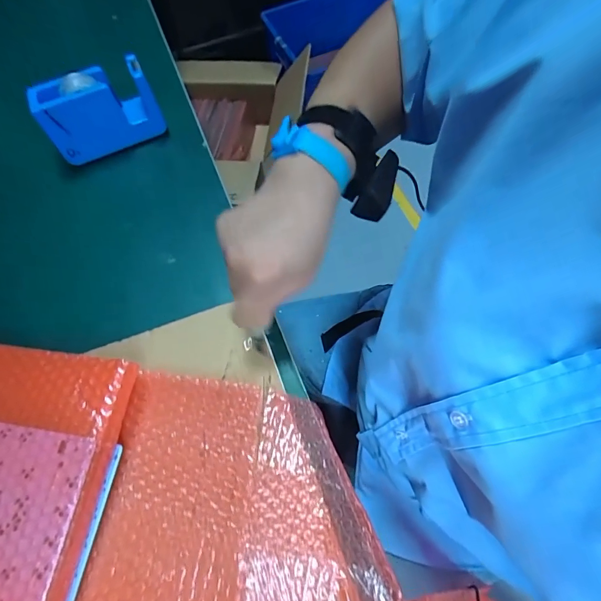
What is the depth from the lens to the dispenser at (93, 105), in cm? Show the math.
Opposite edges: (43, 130), (152, 89)
Actual span across the view ≈ 13.9 cm
Span in pixels = √((152 − 43)² + (130 − 89)²) = 116 px
Focal length ≈ 380 px
Depth = focal length × actual span ÷ span in pixels = 380 × 13.9 ÷ 116 = 45.5 cm
